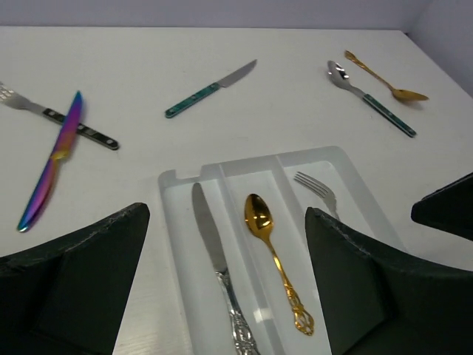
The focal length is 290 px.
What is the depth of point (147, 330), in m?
0.276
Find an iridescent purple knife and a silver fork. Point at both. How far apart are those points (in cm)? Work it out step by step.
Iridescent purple knife: pixel (66, 137), depth ≈ 37.3 cm
Silver fork: pixel (307, 181), depth ≈ 40.9 cm
Difference across the image ≈ 32.5 cm
Depth difference = 40.9 - 37.3 = 3.6 cm
Distance = sqrt(difference across the image^2 + depth difference^2) = sqrt(32.5^2 + 3.6^2) = 32.7 cm
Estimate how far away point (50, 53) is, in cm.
47.8
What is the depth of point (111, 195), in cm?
35.0
